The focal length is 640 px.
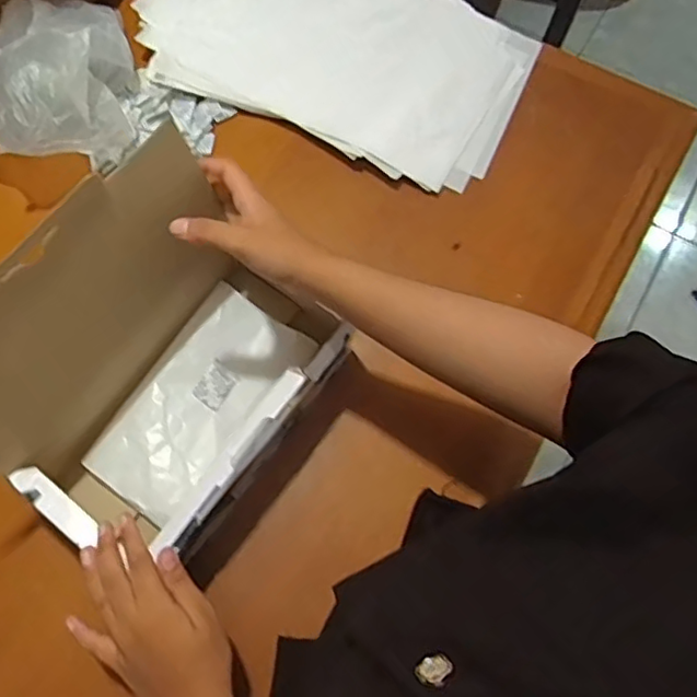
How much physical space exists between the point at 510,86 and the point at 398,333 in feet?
1.447

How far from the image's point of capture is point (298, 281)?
463 mm

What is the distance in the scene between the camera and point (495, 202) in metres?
0.725

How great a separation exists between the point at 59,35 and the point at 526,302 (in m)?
0.555

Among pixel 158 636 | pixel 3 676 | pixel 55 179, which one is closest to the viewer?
pixel 158 636

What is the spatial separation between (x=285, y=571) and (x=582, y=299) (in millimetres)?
409

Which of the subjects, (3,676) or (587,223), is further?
(587,223)

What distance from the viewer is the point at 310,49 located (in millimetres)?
743

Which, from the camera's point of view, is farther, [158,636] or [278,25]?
[278,25]

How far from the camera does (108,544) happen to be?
489mm

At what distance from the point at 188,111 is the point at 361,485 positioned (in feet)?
1.503

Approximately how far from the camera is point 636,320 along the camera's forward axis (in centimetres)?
147.8

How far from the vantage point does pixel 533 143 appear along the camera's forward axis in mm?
730

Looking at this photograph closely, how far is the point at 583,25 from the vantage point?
1630mm

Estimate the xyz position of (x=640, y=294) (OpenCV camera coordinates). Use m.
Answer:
(0.634, -0.133, 1.479)

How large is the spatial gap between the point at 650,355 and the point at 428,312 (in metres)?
0.133

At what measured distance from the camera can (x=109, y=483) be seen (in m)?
0.575

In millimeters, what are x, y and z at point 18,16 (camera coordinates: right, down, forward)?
(-357, -359, 612)

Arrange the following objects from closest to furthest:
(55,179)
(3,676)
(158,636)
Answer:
(158,636)
(3,676)
(55,179)

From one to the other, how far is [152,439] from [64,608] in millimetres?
161

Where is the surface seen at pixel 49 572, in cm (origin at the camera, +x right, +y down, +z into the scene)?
(-27.1, 19.7, 58.1)

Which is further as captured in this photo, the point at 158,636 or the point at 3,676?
the point at 3,676

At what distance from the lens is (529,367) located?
433 millimetres
